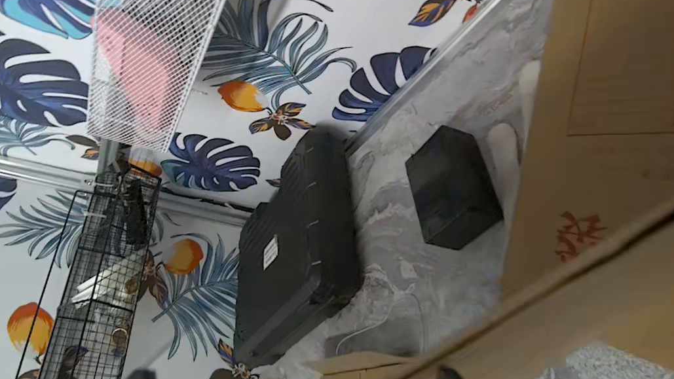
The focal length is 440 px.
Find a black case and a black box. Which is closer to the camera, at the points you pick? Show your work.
Black case: pixel (299, 279), depth ≈ 65.1 cm
Black box: pixel (447, 173), depth ≈ 45.5 cm
Compare the depths: 45.5 < 65.1
Closer to the camera: black box
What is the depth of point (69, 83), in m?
0.70
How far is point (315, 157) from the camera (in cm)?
74.1
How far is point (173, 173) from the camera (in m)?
0.95
